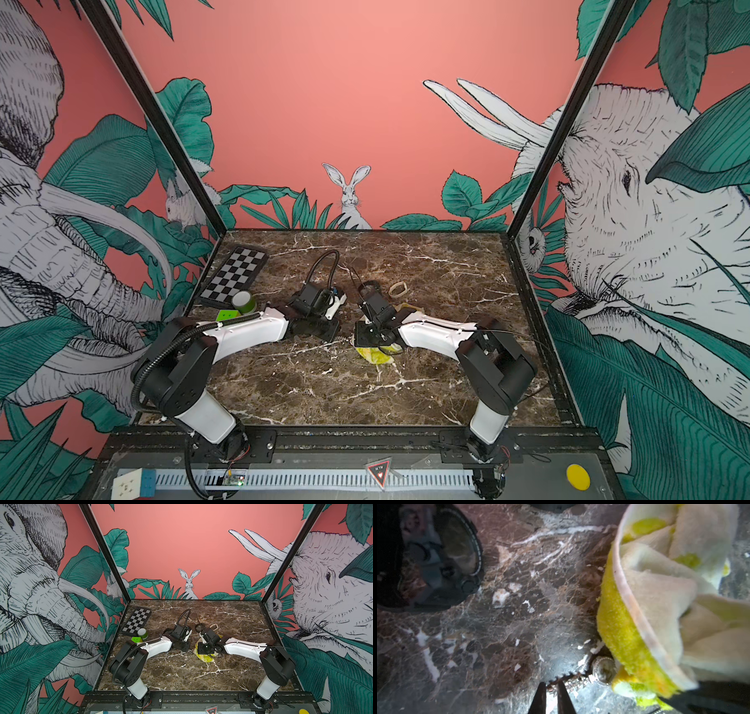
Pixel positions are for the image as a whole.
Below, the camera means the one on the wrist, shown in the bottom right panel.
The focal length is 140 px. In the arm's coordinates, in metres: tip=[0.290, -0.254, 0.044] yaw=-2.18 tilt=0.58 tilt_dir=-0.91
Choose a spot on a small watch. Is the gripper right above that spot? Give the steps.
Small watch: pixel (594, 676)
Where the gripper would land: (544, 673)
Offset right in the image ≈ 0.048 m
Offset up in the image ≈ -0.006 m
Image right, in the arm's axes = (cos(yaw), sin(yaw)) = (cos(-2.18), sin(-2.18)) = (-0.572, -0.820)
Image up, in the arm's axes = (-sin(yaw), cos(yaw)) = (0.820, -0.572)
Move = offset right * image right + offset up * image up = 0.048 * (-0.572, -0.820) + (-0.006) * (0.820, -0.572) = (-0.032, -0.036) m
New position = tip + move = (0.290, -0.254) + (-0.032, -0.036) = (0.258, -0.290) m
Length of the move = sqrt((-0.032)^2 + (-0.036)^2) = 0.048 m
Lined up (within 0.02 m)? 0.048 >= 0.02, so no
